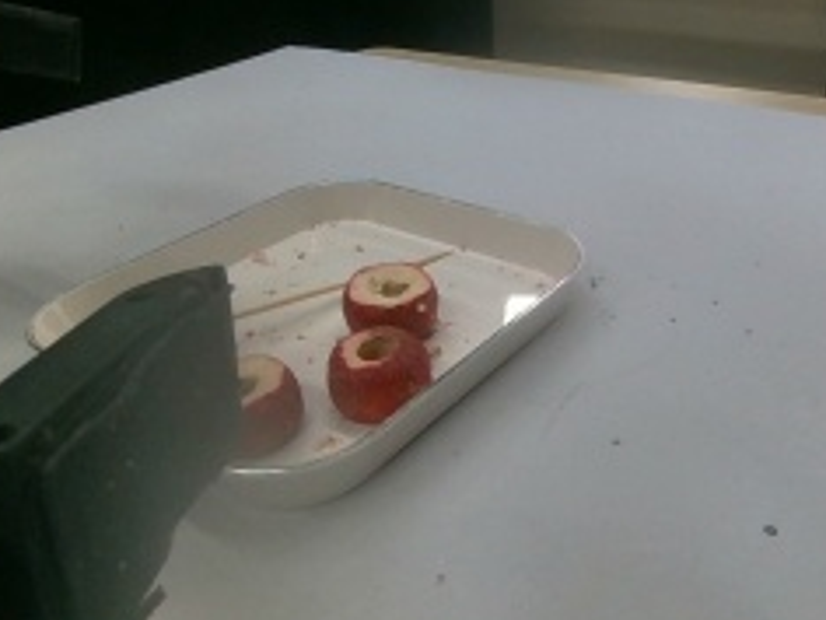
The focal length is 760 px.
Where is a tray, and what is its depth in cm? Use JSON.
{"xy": [327, 229], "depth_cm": 33.6}
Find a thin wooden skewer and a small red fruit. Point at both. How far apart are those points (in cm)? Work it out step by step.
Thin wooden skewer: pixel (313, 292), depth ~ 28.4 cm
Small red fruit: pixel (379, 373), depth ~ 20.6 cm
Gap across the image ~ 4.3 cm
Depth gap = 28.4 - 20.6 = 7.8 cm
Total distance = sqrt(gap across the image**2 + depth gap**2) = sqrt(4.3**2 + 7.8**2) = 8.9 cm
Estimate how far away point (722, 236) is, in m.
0.307
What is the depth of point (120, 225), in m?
0.360
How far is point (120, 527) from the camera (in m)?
0.062
